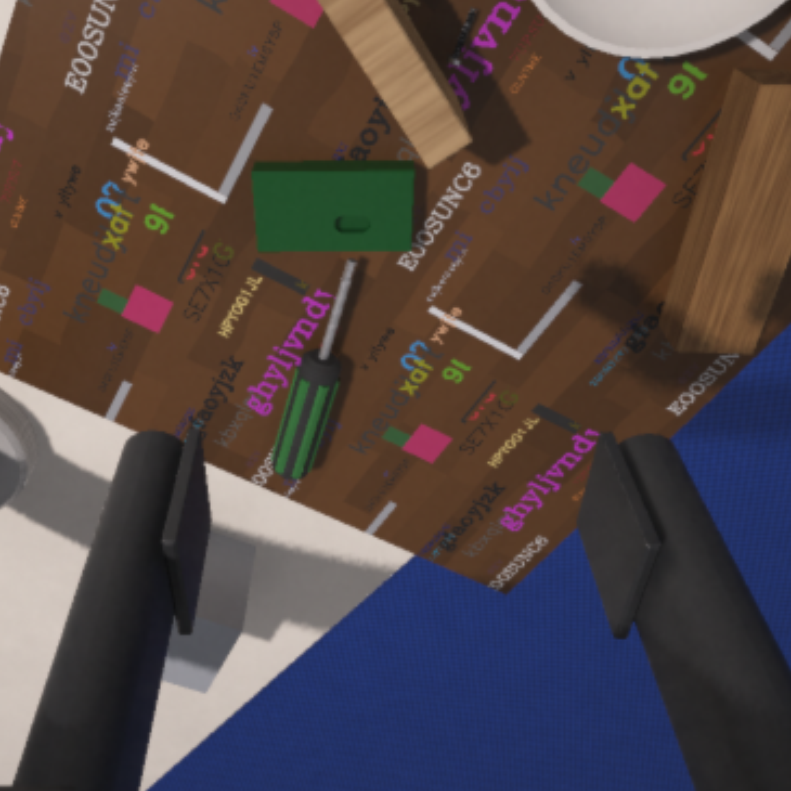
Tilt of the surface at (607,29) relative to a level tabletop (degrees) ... 62
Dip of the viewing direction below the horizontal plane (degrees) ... 55
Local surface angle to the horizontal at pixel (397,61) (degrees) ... 0
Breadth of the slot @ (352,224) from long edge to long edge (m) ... 0.008
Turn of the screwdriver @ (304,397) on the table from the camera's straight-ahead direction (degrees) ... 19
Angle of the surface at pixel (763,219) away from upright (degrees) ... 90
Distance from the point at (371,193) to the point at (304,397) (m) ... 0.106
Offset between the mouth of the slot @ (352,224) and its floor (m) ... 0.004
